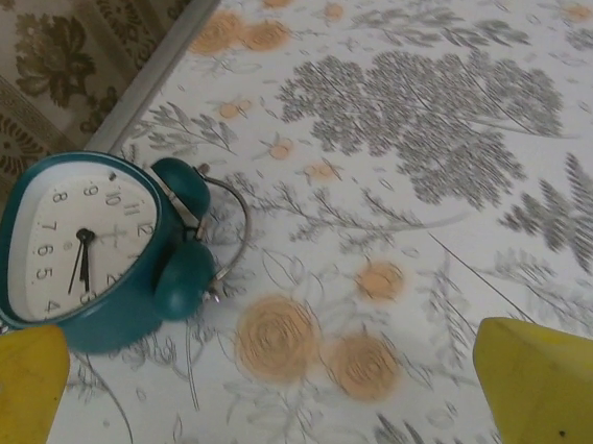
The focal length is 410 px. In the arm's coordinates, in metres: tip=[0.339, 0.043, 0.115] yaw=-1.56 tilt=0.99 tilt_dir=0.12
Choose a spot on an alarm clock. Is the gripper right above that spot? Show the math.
Alarm clock: at (81, 256)
Spot straight below the gripper: (308, 384)
Gap right in the picture ≈ -0.089 m
Gap up in the picture ≈ 0.048 m
Picture right, in the arm's axes = (cos(yaw), sin(yaw)) = (cos(-1.56), sin(-1.56)) = (0.011, -1.000)
Picture up, in the arm's axes = (-sin(yaw), cos(yaw)) = (1.000, 0.011)
Move = gap right × picture right + gap up × picture up = -0.089 × (0.011, -1.000) + 0.048 × (1.000, 0.011) = (0.047, 0.090) m
New position = tip + move = (0.339, 0.043) + (0.047, 0.090) = (0.386, 0.133) m
Length of the move = √(0.047² + 0.090²) = 0.102 m
Lined up (within 0.02 m)? 0.102 ≥ 0.02, so no
